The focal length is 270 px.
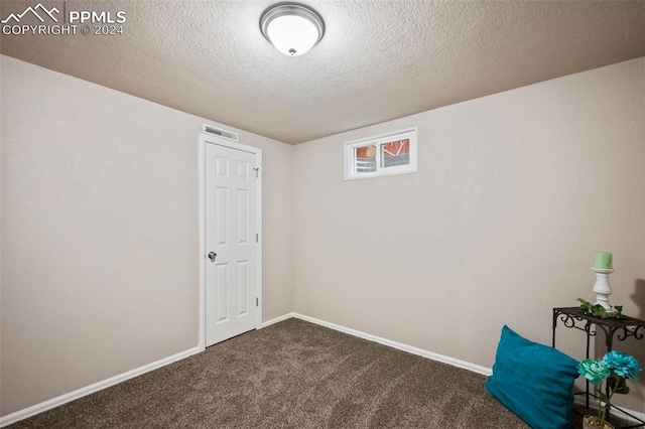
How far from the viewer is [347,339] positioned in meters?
3.18

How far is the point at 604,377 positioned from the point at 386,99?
2.44 meters

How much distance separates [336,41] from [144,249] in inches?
93.2

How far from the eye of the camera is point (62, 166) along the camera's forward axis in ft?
6.86

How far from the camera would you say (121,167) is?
93.8 inches

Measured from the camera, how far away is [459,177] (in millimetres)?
2623

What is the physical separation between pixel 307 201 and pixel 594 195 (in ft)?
9.47

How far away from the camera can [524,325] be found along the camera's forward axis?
228cm

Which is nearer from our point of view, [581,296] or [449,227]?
[581,296]

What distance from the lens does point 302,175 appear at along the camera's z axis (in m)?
3.94

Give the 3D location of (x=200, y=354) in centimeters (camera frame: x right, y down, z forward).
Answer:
(-125, 144, 280)

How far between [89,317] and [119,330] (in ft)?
0.87

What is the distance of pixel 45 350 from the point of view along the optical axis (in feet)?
6.57

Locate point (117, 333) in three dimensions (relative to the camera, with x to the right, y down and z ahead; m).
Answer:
(-1.76, 1.02, 2.34)

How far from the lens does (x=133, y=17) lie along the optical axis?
152 centimetres

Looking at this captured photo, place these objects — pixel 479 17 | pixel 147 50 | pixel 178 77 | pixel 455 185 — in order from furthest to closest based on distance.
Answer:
pixel 455 185 > pixel 178 77 > pixel 147 50 > pixel 479 17

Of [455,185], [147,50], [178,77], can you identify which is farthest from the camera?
[455,185]

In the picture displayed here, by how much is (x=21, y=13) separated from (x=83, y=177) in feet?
3.58

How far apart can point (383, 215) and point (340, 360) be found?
62.3 inches

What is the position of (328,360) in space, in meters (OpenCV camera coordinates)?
(0.05, 1.44, 2.70)

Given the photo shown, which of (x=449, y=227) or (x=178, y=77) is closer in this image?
(x=178, y=77)

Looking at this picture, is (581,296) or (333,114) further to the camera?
(333,114)

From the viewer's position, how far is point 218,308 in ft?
10.1
